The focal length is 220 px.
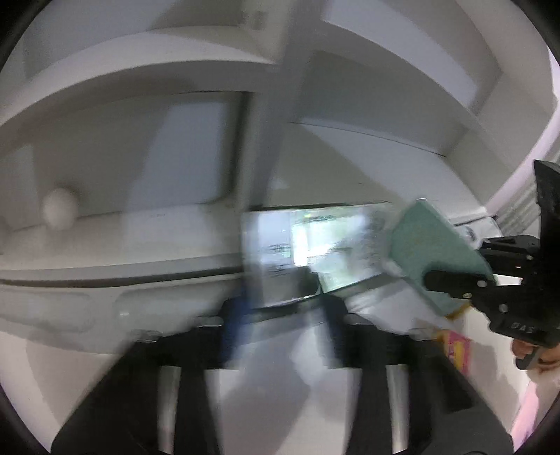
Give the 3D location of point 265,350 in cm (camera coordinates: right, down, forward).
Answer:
(-0.7, 5.9, 9.3)

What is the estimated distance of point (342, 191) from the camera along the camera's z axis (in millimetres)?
170

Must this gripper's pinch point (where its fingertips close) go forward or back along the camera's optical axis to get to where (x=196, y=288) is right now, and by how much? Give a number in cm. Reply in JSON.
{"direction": "back", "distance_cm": 2.9}

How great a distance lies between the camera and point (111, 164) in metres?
0.088

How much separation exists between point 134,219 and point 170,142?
0.052 m

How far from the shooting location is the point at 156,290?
94 mm

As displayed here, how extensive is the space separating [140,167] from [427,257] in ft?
0.653

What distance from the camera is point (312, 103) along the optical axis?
21.8 cm

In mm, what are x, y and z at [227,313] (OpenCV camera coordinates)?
(-22, 35, 83)

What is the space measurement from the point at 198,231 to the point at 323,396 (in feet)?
0.371

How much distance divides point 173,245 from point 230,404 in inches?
3.44

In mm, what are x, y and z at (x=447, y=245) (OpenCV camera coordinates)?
(120, 12, 120)

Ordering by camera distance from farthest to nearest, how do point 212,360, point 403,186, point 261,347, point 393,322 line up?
point 403,186 → point 393,322 → point 261,347 → point 212,360

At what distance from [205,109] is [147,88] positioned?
3.0cm

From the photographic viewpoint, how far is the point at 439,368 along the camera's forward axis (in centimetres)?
4.5

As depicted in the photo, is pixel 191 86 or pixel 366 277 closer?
pixel 191 86

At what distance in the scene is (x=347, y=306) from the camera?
86 millimetres

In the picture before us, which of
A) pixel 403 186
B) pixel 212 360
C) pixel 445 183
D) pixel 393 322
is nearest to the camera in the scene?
pixel 212 360

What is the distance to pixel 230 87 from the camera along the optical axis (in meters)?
0.075

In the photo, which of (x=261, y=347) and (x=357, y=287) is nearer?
(x=261, y=347)

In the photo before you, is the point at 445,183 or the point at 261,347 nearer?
the point at 261,347

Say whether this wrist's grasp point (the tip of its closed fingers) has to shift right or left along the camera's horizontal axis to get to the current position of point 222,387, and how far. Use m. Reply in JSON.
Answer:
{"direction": "left", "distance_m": 0.026}

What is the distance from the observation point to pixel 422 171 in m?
0.254

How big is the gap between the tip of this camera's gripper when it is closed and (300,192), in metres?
0.068

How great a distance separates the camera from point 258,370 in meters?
0.087

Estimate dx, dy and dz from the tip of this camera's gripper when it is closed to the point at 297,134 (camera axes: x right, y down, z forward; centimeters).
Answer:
(1.8, -13.1, 7.5)

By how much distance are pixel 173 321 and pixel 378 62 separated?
0.156 meters
